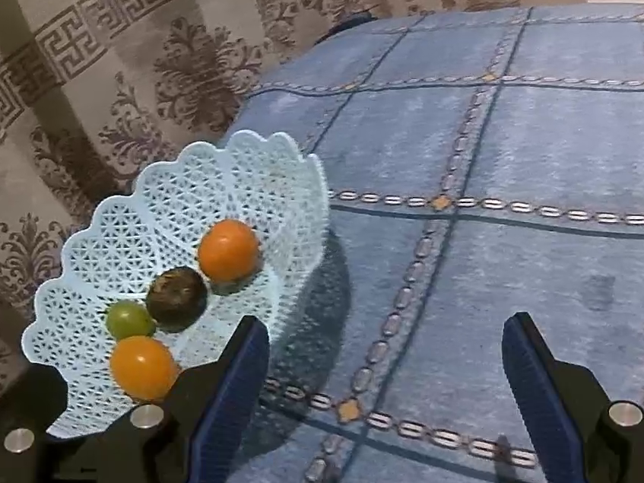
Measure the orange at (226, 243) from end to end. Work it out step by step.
Real size ~ 3.6 cm
Edge pixels: (223, 220), (233, 281)
Size in the image = sqrt((233 - 223)**2 + (281 - 220)**2) = 62 px
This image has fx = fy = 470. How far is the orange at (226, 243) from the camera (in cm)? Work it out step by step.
Distance from the camera = focal length * real size / size in the image = 470 * 3.6 / 62 = 27.3 cm
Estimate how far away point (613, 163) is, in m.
0.252
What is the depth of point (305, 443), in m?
0.190
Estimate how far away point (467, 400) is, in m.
0.185
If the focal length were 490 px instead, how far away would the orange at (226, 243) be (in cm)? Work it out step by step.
Distance from the camera = focal length * real size / size in the image = 490 * 3.6 / 62 = 28.5 cm
